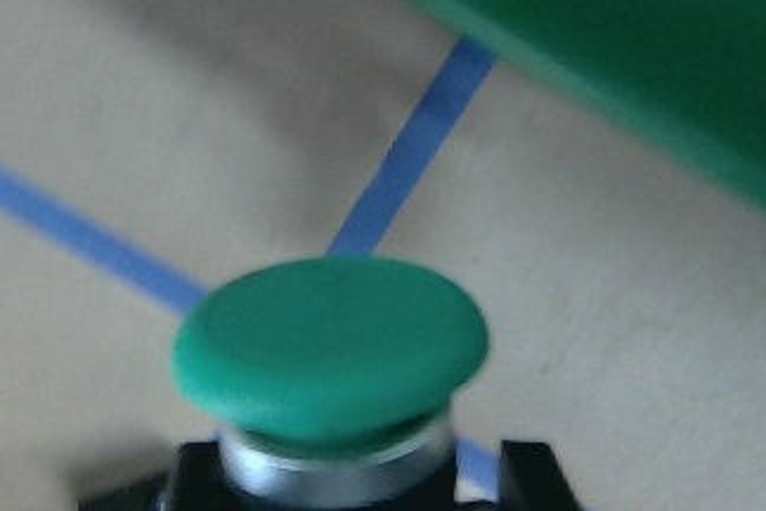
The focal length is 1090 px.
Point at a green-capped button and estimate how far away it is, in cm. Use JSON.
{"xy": [317, 353], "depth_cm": 14.1}
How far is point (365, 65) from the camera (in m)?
0.259
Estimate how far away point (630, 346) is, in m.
0.270
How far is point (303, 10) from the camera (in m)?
0.257
